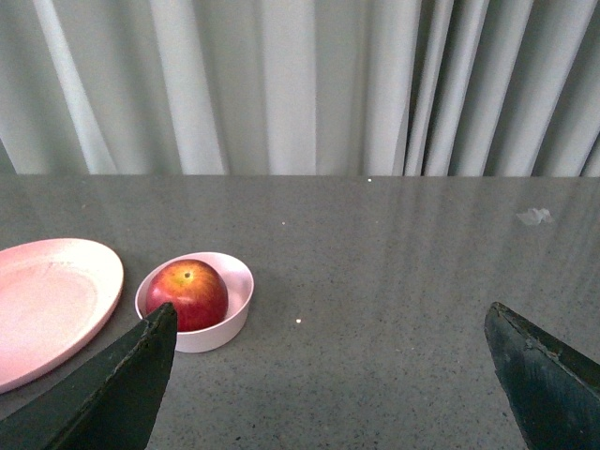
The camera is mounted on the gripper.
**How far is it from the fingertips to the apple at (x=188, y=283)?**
11.1 in

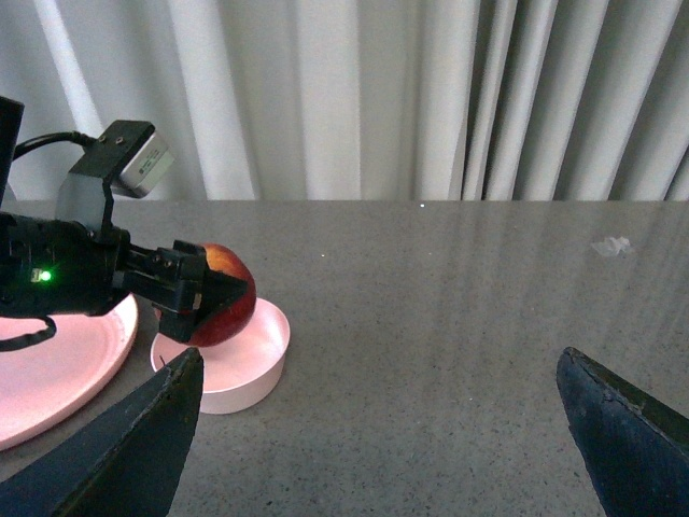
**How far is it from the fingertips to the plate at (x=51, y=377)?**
16.3 in

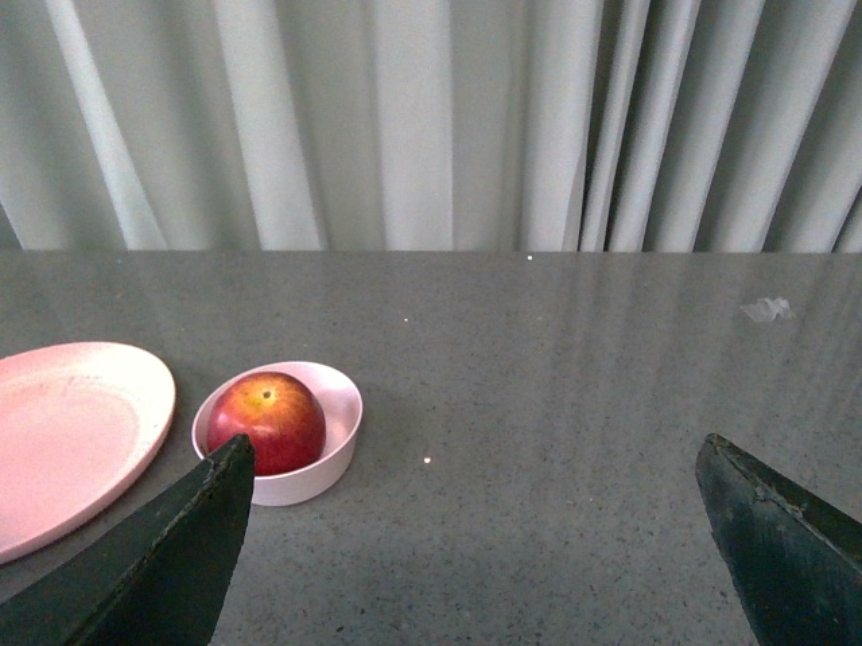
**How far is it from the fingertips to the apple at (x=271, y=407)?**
11.1 in

